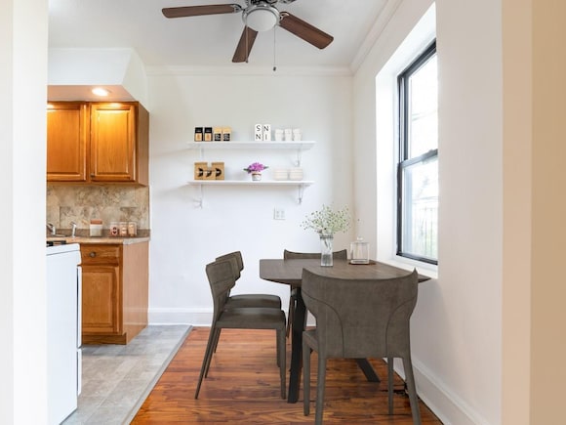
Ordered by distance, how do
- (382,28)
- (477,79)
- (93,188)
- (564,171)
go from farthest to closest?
(93,188) > (382,28) > (477,79) > (564,171)

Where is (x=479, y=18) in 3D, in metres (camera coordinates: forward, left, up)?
(1.75, -0.90, 0.89)

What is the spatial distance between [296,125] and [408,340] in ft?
9.19

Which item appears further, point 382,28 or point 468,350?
point 382,28

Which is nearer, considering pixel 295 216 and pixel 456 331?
pixel 456 331

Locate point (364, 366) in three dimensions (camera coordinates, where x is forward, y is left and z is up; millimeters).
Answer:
(2558, -552, -1050)

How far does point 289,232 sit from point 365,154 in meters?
1.13

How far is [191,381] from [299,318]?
91cm

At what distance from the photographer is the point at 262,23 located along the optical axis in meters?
2.42

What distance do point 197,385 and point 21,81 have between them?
1.92 meters

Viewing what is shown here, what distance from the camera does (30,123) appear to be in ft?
4.04

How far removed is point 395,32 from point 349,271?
1.84 meters

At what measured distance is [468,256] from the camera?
1833 mm

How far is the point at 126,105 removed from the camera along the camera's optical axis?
12.0ft

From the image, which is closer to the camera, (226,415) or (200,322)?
(226,415)

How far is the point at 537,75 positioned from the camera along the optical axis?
59 cm

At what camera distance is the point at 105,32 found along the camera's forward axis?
10.5ft

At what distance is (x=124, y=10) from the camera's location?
285cm

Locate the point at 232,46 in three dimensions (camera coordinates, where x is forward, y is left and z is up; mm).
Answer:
(3512, 477, 1567)

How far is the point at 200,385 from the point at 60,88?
2862mm

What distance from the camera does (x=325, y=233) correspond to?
2.55 m

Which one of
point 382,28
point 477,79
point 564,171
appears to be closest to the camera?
point 564,171

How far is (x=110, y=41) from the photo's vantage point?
3.34 meters
